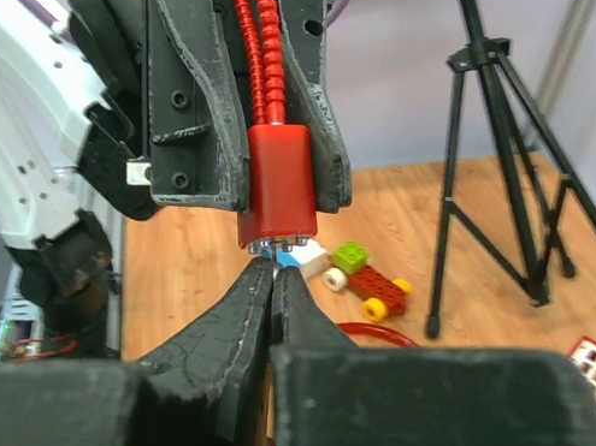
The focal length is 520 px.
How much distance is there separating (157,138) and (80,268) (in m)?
0.361

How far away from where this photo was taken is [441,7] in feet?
2.501

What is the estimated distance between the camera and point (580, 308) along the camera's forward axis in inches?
25.36

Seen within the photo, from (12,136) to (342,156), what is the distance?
1.309 ft

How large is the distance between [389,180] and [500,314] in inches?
11.17

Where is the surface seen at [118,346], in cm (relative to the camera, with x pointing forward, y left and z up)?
(56.7, 19.6, -13.5)

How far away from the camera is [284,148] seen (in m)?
0.134

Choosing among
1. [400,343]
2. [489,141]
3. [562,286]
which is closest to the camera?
[400,343]

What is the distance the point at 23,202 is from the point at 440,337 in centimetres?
45.7

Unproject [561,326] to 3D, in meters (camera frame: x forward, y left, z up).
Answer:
(0.620, -0.316, -0.124)

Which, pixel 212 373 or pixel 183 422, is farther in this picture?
pixel 212 373

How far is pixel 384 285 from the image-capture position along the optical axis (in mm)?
617

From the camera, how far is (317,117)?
0.142 m

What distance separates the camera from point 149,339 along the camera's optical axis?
576 mm

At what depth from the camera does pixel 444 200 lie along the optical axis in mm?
575

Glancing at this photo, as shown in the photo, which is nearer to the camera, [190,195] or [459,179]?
[190,195]

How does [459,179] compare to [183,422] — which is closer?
[183,422]

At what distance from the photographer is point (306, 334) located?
3.55 inches

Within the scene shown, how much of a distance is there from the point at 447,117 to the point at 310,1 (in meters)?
0.751

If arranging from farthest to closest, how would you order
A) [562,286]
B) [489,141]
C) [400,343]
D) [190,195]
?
1. [489,141]
2. [562,286]
3. [400,343]
4. [190,195]

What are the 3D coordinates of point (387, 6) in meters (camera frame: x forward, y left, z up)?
(0.746, -0.130, 0.317)

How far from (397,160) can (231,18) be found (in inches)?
30.24

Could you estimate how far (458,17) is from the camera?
77.7cm
